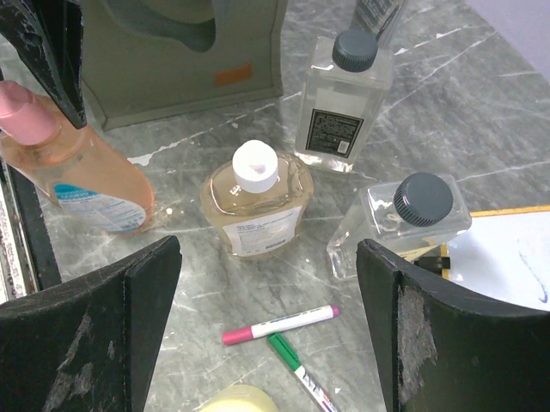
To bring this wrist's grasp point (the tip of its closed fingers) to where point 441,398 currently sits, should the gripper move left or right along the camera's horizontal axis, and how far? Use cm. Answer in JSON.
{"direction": "right", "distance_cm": 4.1}

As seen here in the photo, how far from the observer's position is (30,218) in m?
0.408

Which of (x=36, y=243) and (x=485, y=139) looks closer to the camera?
(x=36, y=243)

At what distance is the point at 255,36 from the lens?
0.392 meters

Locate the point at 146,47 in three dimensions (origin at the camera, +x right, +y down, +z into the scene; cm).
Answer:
(-14.5, -16.7, 35.9)

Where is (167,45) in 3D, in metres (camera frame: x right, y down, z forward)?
(-0.124, -0.171, 0.364)

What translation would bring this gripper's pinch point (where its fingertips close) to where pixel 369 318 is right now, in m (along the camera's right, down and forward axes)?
(0.038, 0.029, -0.016)

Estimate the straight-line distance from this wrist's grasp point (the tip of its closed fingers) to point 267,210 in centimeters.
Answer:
10.3

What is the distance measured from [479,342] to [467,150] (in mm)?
448

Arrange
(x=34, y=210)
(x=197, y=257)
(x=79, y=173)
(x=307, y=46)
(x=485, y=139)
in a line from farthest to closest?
(x=307, y=46), (x=485, y=139), (x=34, y=210), (x=197, y=257), (x=79, y=173)

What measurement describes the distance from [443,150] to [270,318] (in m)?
0.310

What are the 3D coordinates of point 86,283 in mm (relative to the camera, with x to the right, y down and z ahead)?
(-51, 21, 88)

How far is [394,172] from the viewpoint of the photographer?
1.415 feet

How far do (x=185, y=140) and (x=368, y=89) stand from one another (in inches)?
9.89

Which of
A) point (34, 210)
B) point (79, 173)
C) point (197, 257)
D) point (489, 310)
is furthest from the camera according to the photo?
point (34, 210)

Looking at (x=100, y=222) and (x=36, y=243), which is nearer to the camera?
(x=100, y=222)

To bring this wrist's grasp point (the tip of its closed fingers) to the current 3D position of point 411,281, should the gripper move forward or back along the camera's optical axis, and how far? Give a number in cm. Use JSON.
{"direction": "back", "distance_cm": 5.5}

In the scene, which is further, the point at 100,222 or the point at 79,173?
the point at 100,222

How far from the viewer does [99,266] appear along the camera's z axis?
14.66 inches

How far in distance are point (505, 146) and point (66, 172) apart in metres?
0.508

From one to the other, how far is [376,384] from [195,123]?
37.5 centimetres

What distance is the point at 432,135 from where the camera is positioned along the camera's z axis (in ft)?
1.492

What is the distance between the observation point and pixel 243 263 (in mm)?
379

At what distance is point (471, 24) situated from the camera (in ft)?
1.766

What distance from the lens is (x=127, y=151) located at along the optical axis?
16.89 inches

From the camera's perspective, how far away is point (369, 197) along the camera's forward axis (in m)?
0.239

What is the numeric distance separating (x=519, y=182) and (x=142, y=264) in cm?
48.2
